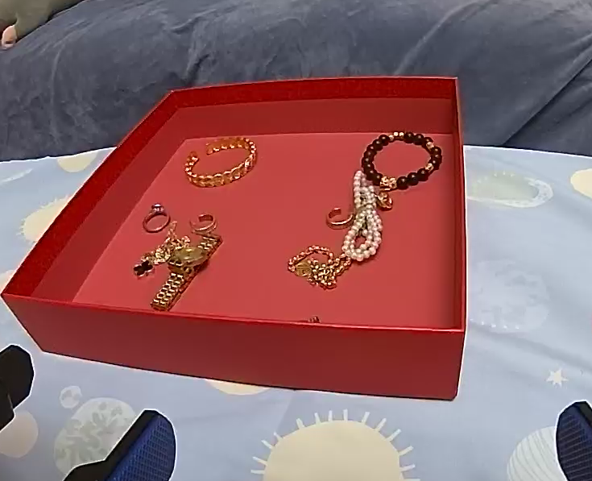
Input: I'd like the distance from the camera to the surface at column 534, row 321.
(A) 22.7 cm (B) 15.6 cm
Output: A
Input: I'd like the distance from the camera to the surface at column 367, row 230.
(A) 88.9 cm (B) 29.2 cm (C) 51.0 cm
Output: B
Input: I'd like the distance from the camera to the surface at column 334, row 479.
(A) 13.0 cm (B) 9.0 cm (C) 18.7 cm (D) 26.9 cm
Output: C
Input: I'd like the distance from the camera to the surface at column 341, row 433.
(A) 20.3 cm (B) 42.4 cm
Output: A
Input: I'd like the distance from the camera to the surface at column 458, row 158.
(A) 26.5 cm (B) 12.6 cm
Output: A
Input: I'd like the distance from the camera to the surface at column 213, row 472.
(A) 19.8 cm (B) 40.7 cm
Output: A
